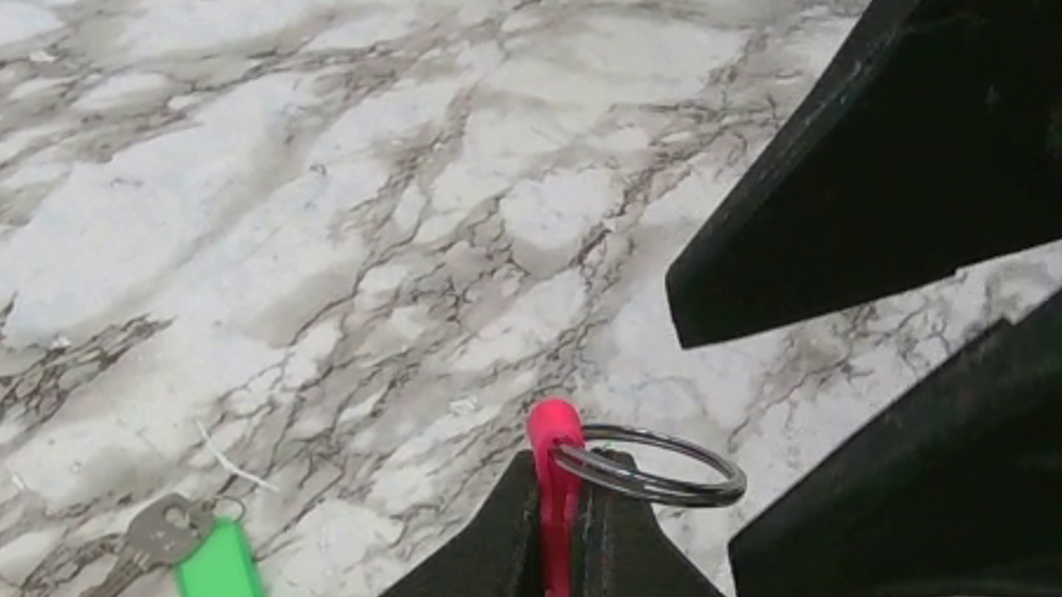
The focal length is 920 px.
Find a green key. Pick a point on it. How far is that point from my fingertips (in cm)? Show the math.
Where the fingertips would meet: at (570, 475), depth: about 14.9 cm
Green key: at (222, 595), depth: about 27.9 cm
Ahead = object depth - fingertip depth = 27.9 - 14.9 = 13.0 cm
Right of the fingertips: about -11.2 cm
Down from the fingertips: about 5.3 cm
Distance = sqrt(ahead^2 + right^2 + down^2) = sqrt(13.0^2 + (-11.2)^2 + 5.3^2) = 18.0 cm
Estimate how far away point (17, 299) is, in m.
0.342
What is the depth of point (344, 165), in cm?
41.6
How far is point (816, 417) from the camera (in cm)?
36.8
